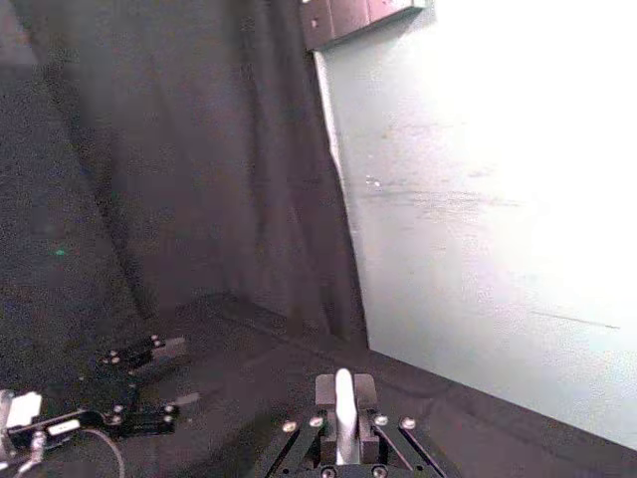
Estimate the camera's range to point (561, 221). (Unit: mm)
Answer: 606 mm
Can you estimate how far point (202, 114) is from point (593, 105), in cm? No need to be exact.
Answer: 67 cm
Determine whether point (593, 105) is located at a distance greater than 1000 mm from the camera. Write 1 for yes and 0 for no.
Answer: 0
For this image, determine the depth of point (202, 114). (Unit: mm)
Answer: 797 mm
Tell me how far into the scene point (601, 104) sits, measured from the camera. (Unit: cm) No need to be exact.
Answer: 53 cm
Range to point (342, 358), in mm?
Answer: 549 mm
